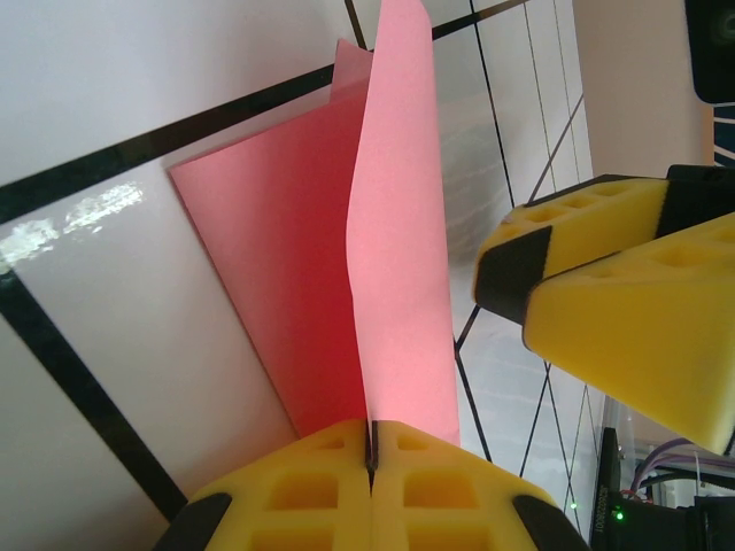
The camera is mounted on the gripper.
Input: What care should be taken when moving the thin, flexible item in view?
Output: Grip gently to avoid creasing it.
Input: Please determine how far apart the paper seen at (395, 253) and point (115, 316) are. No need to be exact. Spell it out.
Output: five centimetres
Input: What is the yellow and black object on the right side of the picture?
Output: Another robotic gripper.
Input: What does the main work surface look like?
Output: Glossy white with black lines.
